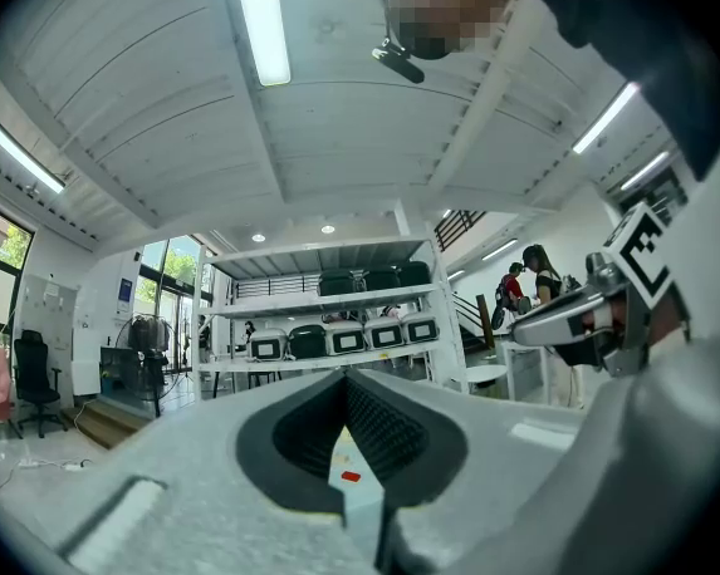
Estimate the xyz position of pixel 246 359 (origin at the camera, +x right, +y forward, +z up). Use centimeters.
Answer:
(-84.7, 124.6, -56.1)

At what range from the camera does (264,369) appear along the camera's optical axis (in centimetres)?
112.0

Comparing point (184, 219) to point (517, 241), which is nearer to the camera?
point (184, 219)

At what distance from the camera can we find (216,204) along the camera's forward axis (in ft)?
6.187

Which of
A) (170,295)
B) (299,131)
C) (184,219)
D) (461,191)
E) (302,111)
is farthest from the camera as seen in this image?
(170,295)

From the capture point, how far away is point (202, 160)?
4.173 feet

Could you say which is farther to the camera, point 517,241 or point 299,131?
point 517,241

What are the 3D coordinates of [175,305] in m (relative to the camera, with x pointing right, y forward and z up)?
(-5.401, 4.107, -0.610)

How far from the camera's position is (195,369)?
103.5 centimetres

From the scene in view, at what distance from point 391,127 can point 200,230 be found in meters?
2.588

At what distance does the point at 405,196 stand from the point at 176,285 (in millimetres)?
6335

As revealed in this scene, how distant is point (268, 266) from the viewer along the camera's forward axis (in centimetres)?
163.5

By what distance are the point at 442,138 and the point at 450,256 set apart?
14.712 feet

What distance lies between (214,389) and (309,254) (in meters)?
2.338

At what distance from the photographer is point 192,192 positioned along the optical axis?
5.222 feet

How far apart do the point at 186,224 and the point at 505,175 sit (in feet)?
15.039

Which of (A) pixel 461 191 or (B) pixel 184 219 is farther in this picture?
(A) pixel 461 191

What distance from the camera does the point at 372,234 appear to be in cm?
543.1

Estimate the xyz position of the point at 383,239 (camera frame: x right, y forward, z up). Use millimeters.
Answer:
(192, 1463, 382)

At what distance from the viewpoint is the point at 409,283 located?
151.9cm

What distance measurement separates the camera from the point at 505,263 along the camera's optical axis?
4.637 m

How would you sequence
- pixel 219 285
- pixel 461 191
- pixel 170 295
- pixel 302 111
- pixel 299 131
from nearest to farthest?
1. pixel 302 111
2. pixel 299 131
3. pixel 461 191
4. pixel 170 295
5. pixel 219 285

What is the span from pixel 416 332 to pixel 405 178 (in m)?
1.879
